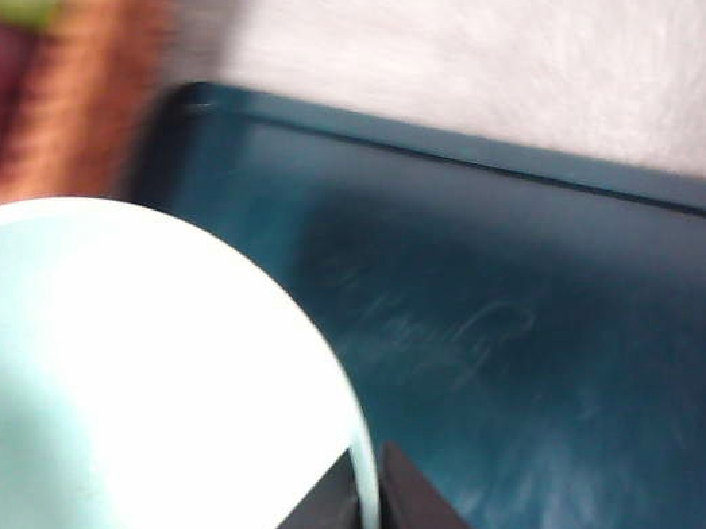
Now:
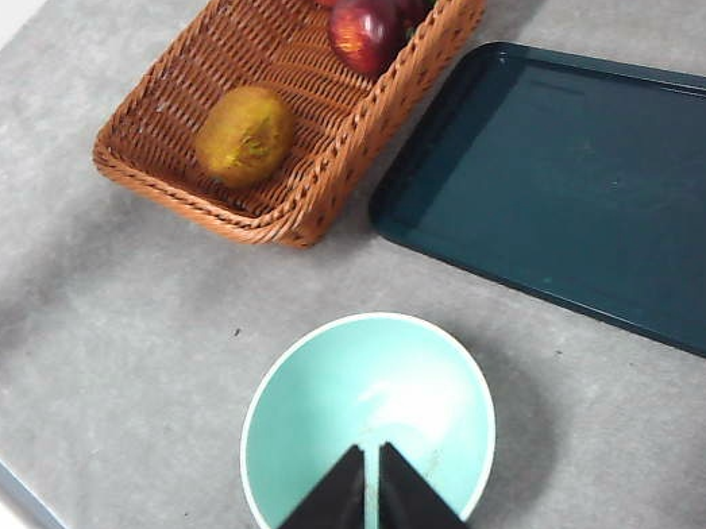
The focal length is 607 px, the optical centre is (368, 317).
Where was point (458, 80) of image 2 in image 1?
[158, 159]
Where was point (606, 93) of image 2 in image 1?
[373, 176]
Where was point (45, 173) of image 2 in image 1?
out of view
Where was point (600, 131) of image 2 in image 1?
[372, 249]
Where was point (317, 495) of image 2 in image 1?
on the gripper
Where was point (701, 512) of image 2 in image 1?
out of view
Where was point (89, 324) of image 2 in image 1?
out of view
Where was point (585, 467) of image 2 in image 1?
out of view
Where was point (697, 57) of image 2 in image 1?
[495, 93]
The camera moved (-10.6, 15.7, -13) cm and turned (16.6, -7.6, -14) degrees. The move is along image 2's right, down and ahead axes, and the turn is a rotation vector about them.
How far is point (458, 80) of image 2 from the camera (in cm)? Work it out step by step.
Same point in image 1: (158, 159)
Lens distortion: small
Without the rotation = (158, 159) rotated by (-16.6, 7.6, 14) degrees = (271, 306)
Shift in y = 306 - 80 = 226 px
Pixels from centre = 306 - 317 = -11 px
Depth = (focal length * move down - pixels from centre * move ahead) / shift = (607 * 15.7 - (-11) * (-13)) / 226 = (9529.9 - 143) / 226 = 9386.9 / 226 = 41.5 cm
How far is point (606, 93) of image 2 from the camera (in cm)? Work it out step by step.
Same point in image 1: (373, 176)
Lens distortion: small
Without the rotation = (373, 176) rotated by (-16.6, 7.6, 14) degrees = (465, 367)
Shift in y = 367 - 93 = 274 px
Pixels from centre = 367 - 317 = 50 px
Depth = (focal length * move down - pixels from centre * move ahead) / shift = (607 * 15.7 - 50 * (-13)) / 274 = (9529.9 - (-650)) / 274 = 10179.9 / 274 = 37.2 cm
